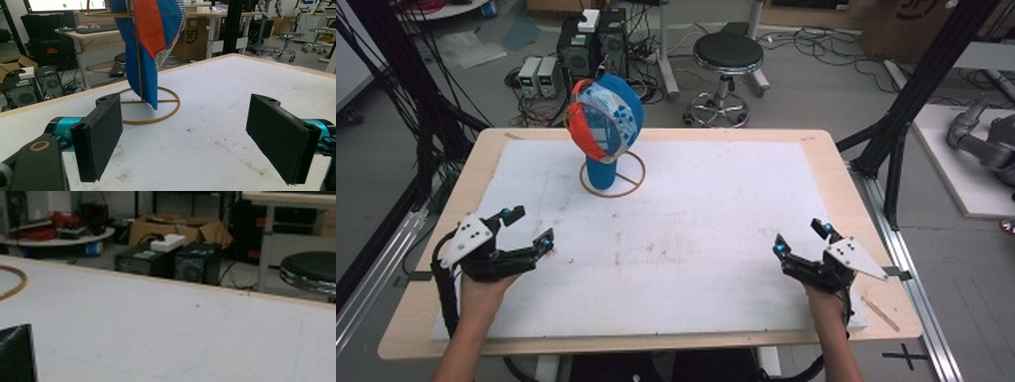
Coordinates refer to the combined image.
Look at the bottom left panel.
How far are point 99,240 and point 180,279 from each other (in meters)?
1.380

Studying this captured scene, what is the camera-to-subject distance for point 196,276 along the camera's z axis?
180.1 cm

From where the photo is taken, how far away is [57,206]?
3.050 meters

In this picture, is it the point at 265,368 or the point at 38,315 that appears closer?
the point at 265,368

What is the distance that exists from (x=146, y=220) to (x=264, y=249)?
1.249 meters

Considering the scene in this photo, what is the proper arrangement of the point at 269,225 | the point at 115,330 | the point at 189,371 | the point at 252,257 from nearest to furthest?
the point at 189,371
the point at 115,330
the point at 269,225
the point at 252,257

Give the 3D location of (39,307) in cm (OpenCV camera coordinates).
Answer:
(-12.9, 2.2, 40.7)

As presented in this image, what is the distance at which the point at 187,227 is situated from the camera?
2.724 m

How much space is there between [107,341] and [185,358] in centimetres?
7.0

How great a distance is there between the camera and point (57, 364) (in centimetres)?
30.4

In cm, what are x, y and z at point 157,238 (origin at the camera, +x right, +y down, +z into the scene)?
(-4.8, -21.3, 187.4)

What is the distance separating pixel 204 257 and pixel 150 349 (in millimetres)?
1501

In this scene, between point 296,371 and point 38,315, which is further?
point 38,315

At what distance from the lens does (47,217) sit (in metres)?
2.998

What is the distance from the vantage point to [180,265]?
1825 mm

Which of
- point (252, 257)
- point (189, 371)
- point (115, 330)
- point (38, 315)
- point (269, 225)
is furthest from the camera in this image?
point (252, 257)

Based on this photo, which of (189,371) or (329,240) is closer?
(189,371)

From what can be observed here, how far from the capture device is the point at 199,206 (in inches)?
130.32

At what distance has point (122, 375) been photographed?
292 mm

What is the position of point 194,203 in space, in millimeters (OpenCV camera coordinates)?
(213, -656, 3318)

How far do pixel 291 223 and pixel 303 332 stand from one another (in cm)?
243.6

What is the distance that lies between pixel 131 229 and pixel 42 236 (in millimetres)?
645

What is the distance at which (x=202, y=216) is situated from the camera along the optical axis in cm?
331.6
